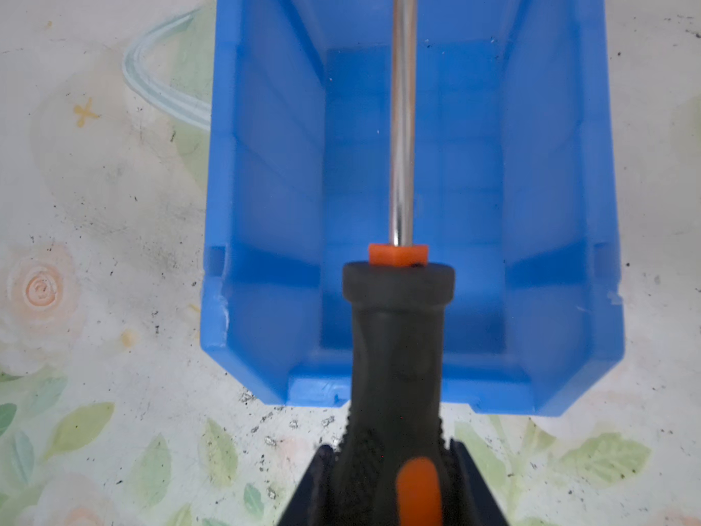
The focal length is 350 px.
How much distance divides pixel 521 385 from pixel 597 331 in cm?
6.9

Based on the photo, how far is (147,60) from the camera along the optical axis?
0.292m

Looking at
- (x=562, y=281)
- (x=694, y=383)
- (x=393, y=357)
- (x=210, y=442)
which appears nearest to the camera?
(x=393, y=357)

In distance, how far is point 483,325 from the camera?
0.217 meters

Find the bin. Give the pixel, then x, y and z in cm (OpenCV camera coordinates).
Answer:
(271,153), at (-3.7, -5.0, 17.2)

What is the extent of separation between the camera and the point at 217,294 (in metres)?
0.141

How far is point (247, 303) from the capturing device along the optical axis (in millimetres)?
154

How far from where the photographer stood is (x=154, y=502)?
26.6cm

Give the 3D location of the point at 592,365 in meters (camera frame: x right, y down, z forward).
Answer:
(0.084, 0.033, 0.109)

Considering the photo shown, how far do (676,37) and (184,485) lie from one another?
439 millimetres

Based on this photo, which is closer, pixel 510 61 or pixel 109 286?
pixel 510 61

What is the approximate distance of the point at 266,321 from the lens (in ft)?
0.557

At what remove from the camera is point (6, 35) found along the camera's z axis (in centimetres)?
32.6

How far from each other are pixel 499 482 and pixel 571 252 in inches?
6.40

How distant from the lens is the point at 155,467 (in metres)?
0.268

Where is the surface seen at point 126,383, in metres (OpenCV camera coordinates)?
(-0.162, 0.083, 0.278)

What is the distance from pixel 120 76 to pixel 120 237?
12.1 centimetres
